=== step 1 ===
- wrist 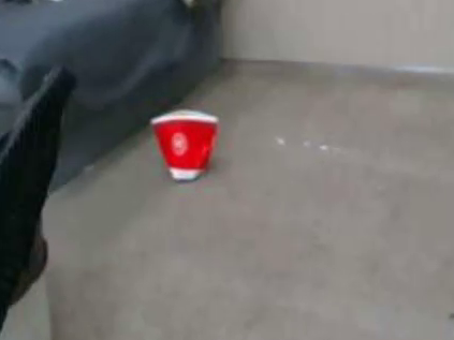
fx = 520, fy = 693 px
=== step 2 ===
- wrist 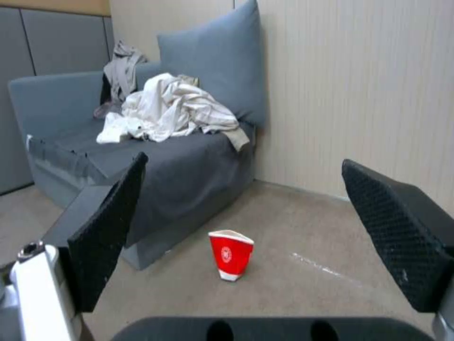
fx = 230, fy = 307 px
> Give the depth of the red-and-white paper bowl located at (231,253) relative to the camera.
711 millimetres
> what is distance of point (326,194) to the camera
1102 millimetres
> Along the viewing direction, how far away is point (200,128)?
1041 millimetres
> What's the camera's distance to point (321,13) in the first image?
1530 millimetres
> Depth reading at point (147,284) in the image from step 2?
749 millimetres
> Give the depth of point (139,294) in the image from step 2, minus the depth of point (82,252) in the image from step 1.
-297 millimetres
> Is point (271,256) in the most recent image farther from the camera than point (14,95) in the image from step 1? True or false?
False
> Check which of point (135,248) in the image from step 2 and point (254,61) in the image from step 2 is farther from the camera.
Point (254,61) in the image from step 2
